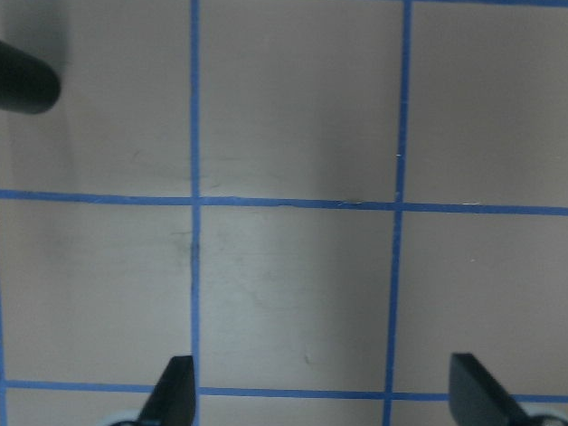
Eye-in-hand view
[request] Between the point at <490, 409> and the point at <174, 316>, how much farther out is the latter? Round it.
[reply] 15 inches.
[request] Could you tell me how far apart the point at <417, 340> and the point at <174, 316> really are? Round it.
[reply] 12 inches.
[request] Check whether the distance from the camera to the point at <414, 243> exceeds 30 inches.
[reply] No.
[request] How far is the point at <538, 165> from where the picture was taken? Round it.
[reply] 19 inches.
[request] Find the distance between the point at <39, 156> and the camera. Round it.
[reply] 19 inches.
